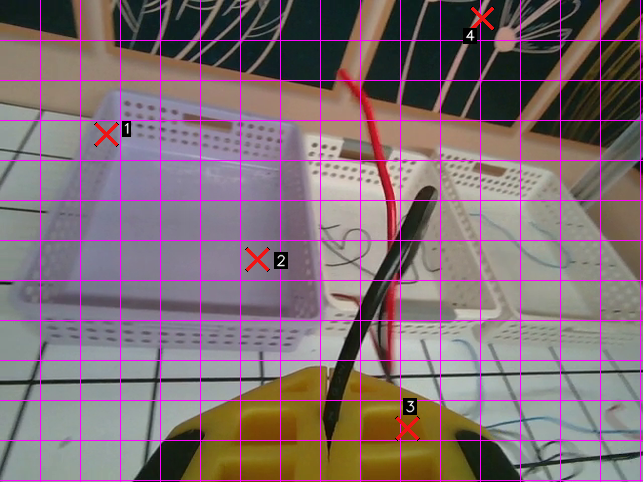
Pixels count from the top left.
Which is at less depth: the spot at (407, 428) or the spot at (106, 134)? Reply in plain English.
In the comparison between the spot at (407, 428) and the spot at (106, 134), the closer to the camera is the spot at (407, 428).
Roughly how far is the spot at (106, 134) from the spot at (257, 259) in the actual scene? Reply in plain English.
The spot at (257, 259) lies at a distance from the spot at (106, 134) of about 25.0 centimetres.
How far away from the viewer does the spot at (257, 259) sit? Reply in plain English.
The camera is separated from the spot at (257, 259) by 49.3 centimetres.
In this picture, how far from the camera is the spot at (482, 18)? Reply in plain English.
The z-distance from the camera to the spot at (482, 18) is 56.6 centimetres.
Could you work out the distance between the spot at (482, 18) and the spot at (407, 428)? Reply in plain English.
As the crow flies, the spot at (482, 18) to the spot at (407, 428) is 64.9 centimetres.
